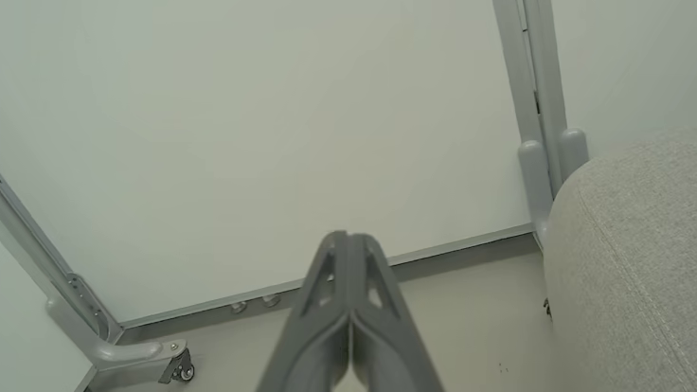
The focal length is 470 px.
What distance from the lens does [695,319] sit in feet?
0.904

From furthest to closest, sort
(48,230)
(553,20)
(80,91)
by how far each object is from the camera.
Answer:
(48,230)
(80,91)
(553,20)

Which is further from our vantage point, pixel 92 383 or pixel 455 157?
pixel 92 383

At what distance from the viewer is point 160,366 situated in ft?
3.057

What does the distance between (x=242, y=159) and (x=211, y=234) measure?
0.180 meters

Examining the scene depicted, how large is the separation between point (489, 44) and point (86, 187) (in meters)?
0.763

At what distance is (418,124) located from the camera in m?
0.769

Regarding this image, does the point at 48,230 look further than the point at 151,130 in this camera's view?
Yes

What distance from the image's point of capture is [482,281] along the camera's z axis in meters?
0.850

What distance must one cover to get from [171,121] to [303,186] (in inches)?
10.01

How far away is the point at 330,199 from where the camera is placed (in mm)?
845

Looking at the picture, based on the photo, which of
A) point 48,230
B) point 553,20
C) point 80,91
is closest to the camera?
point 553,20

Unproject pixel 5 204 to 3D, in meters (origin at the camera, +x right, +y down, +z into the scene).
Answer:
(-0.664, 0.018, 0.864)

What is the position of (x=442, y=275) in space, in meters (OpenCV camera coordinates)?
(0.183, 0.156, 0.908)

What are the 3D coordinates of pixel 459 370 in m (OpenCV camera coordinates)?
(0.169, 0.267, 0.703)

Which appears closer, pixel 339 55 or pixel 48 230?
pixel 339 55

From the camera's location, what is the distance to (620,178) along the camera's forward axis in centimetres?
41.6

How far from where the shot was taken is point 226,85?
30.01 inches

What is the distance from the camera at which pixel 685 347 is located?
0.269m

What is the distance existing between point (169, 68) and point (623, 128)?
735mm

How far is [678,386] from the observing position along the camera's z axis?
0.261 m

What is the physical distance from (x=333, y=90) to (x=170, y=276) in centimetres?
52.9

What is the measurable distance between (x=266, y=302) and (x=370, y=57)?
1.897 feet
